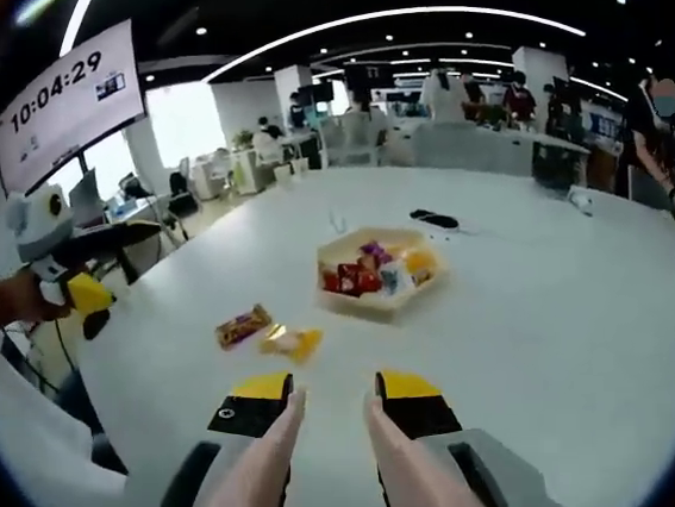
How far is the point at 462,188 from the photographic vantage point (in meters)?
0.701

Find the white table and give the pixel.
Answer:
[523,318]

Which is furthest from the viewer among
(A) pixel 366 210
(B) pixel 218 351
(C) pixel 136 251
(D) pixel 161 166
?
(D) pixel 161 166

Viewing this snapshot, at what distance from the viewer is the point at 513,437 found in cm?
15.0

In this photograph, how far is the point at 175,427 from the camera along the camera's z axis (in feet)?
0.674

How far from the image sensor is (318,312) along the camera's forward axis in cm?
36.1

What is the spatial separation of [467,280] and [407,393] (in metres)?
0.330

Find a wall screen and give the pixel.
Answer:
(62, 99)

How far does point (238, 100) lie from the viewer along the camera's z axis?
4883 millimetres

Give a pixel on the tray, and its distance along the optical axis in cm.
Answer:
[361,306], 35.7 cm

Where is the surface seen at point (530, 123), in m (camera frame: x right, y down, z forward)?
(2.843, -1.929, 2.517)

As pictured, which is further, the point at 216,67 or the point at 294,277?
the point at 216,67

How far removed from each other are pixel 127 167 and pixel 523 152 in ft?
19.190

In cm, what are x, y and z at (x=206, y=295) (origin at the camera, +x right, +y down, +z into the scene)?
(-25.3, 8.1, 43.6)

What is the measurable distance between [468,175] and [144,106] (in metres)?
1.089

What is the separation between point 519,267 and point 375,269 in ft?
0.859

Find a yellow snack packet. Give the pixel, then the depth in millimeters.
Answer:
[292, 343], 298 millimeters

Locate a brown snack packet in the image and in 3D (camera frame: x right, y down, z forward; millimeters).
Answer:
(243, 325), at (-134, 103, 332)

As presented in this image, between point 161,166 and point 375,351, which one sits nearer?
point 375,351

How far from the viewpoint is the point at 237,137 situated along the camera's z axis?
148.41 inches

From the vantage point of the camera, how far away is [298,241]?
563 millimetres

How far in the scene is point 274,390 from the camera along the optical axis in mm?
83
